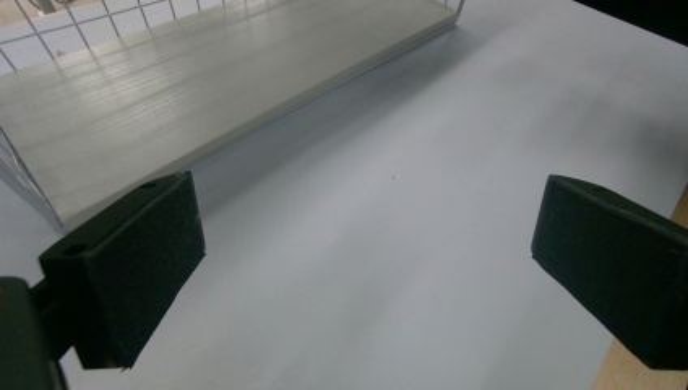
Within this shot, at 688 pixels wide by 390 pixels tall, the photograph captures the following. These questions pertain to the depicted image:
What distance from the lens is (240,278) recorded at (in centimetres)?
19.2

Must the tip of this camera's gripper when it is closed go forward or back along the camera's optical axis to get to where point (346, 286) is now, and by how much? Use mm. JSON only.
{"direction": "forward", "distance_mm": 83}

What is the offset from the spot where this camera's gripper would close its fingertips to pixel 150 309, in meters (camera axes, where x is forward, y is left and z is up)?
(-0.039, 0.050, -0.022)

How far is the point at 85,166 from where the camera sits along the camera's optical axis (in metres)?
0.21

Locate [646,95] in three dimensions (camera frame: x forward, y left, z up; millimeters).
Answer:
(336, -291, 96)

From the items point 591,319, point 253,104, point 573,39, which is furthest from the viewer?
point 573,39

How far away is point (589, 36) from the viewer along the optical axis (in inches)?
15.54

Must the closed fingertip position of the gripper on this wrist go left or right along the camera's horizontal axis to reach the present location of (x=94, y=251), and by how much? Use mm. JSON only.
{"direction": "left", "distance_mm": 52}

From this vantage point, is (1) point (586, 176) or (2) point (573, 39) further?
(2) point (573, 39)

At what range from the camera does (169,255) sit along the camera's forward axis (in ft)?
0.26

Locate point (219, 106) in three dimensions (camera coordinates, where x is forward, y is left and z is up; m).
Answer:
(0.252, 0.089, 0.064)

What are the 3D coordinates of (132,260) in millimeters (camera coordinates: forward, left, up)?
(68, 41, -13)

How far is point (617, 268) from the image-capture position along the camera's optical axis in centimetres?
5.8

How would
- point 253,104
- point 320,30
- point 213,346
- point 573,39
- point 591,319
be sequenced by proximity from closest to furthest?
point 213,346 < point 591,319 < point 253,104 < point 320,30 < point 573,39

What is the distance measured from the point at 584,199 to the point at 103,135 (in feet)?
0.86

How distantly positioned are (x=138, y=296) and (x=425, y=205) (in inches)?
7.46

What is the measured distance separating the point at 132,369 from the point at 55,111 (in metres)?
0.18

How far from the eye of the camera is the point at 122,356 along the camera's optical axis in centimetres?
6.5

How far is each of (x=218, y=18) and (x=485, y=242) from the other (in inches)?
11.73

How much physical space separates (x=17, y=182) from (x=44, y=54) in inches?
7.41

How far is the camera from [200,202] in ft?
0.72

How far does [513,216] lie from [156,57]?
29.5cm

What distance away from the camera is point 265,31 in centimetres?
31.5

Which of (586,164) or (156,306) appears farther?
(586,164)

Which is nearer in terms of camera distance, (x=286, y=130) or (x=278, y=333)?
(x=278, y=333)

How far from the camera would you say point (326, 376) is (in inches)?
6.57

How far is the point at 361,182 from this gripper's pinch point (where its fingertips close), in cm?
12.9
